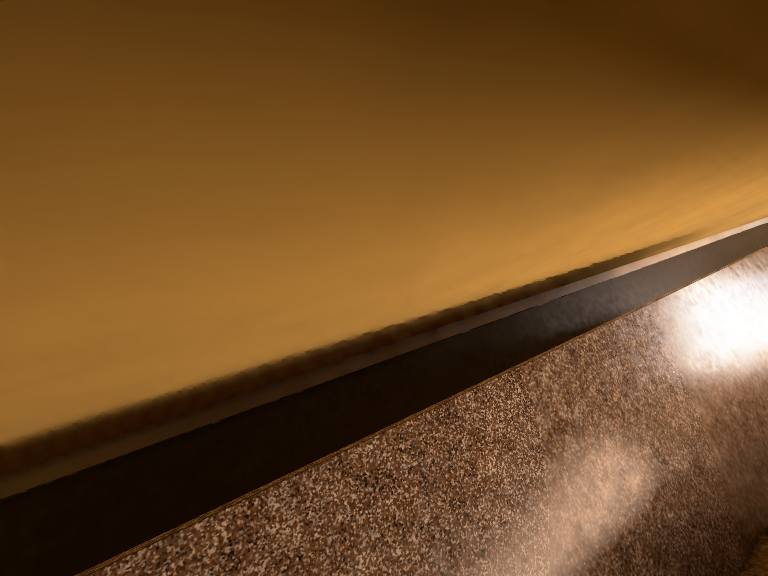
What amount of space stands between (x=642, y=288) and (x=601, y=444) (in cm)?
285.7

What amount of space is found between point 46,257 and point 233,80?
0.205 m

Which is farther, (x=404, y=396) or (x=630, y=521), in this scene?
(x=404, y=396)

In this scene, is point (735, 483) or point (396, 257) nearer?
point (396, 257)

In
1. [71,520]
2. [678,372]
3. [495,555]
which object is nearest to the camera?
[495,555]

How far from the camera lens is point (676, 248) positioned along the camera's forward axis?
3.674 m

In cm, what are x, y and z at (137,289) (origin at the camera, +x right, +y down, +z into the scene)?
(-24.8, 0.2, 35.0)

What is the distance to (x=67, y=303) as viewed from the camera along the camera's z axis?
326 mm

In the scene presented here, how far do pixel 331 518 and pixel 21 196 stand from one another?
751 millimetres

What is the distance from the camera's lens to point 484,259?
80.6cm

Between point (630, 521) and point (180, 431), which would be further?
point (180, 431)

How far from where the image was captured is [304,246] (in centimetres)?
39.9

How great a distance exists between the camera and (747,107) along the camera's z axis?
20.19 inches

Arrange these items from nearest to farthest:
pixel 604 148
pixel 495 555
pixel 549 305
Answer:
pixel 604 148, pixel 495 555, pixel 549 305

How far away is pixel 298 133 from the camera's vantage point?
23.6 centimetres

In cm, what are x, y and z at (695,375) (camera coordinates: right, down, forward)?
(129.6, 36.4, 144.8)

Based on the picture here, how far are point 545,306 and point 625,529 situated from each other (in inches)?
71.31

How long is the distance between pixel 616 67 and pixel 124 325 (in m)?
0.575

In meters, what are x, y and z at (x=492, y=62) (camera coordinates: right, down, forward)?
(0.075, -0.156, 0.241)

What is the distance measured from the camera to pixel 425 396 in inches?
76.96

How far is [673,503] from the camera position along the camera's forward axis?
1122 mm

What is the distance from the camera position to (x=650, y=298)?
3.281 metres

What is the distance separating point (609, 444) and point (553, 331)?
1.571 meters
